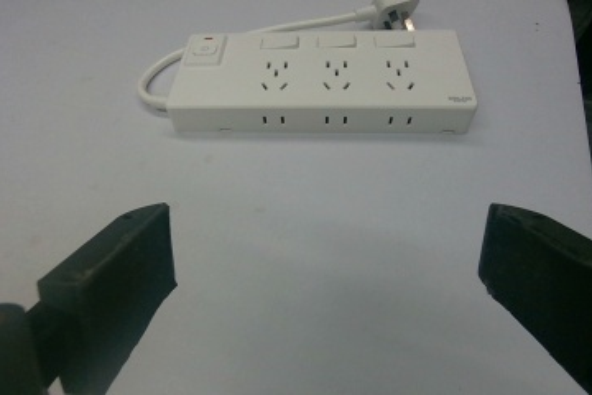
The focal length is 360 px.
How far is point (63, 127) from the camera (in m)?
0.280
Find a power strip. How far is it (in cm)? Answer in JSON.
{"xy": [311, 81], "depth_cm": 25.4}
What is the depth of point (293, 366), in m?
0.176
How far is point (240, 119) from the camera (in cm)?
25.4
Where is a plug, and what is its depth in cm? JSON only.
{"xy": [388, 22], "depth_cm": 30.8}
